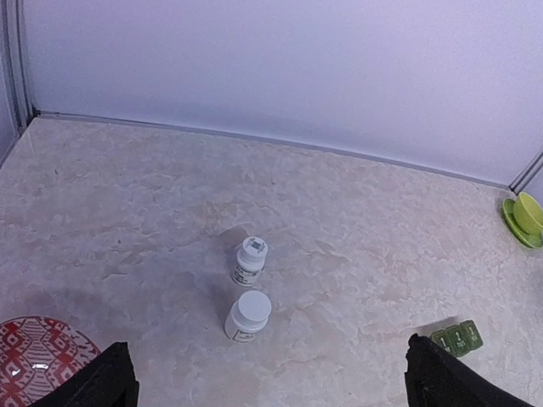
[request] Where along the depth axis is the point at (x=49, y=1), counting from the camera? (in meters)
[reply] Approximately 0.318 meters.
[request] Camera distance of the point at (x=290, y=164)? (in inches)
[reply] Close to 19.6 inches.
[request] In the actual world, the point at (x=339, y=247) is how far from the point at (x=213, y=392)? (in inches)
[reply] Approximately 9.5 inches.
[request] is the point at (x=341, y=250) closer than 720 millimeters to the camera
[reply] Yes.
